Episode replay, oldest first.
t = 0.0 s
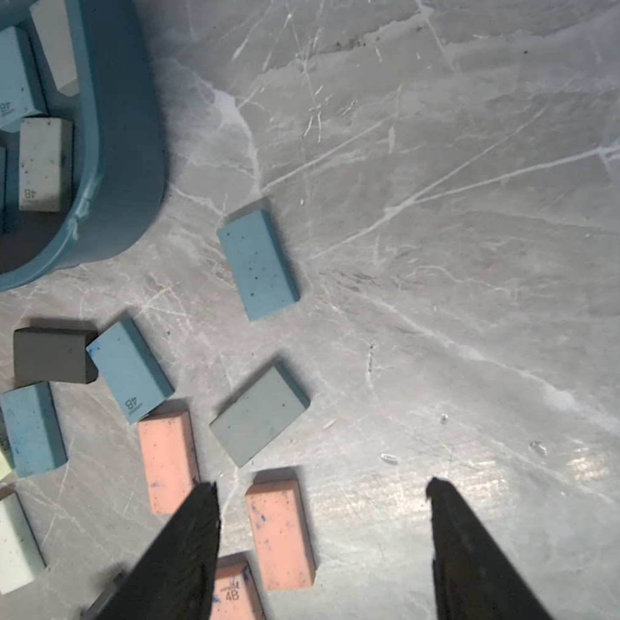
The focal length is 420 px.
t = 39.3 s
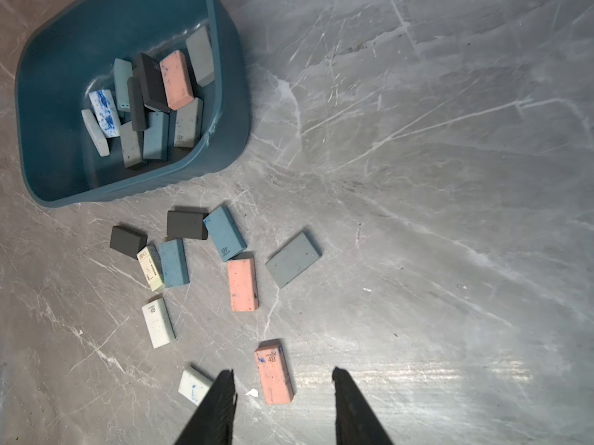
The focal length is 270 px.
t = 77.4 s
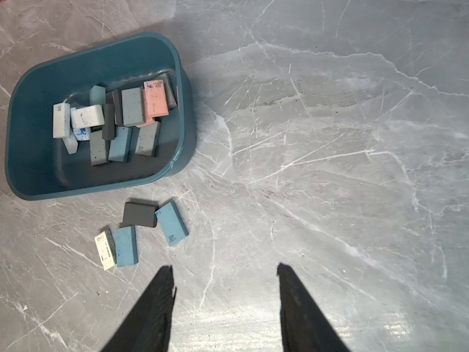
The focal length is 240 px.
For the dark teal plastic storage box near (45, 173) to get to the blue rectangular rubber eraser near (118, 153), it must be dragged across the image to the right.
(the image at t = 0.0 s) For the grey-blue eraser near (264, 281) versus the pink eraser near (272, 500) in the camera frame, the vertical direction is up.
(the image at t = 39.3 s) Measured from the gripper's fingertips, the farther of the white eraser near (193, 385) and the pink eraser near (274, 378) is the white eraser.
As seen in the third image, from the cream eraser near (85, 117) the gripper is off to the right.
